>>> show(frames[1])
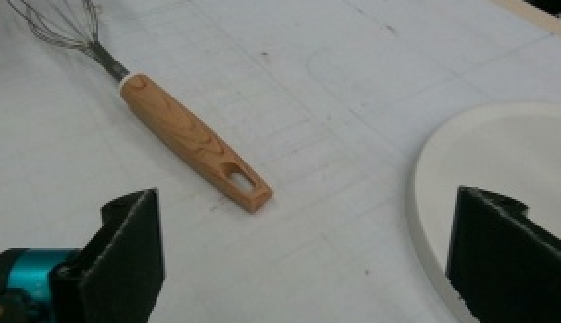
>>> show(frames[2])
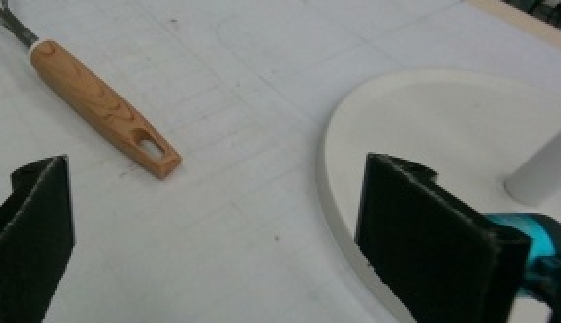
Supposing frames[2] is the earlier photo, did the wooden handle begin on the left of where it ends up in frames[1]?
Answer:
yes
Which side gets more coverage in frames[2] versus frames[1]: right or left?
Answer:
right
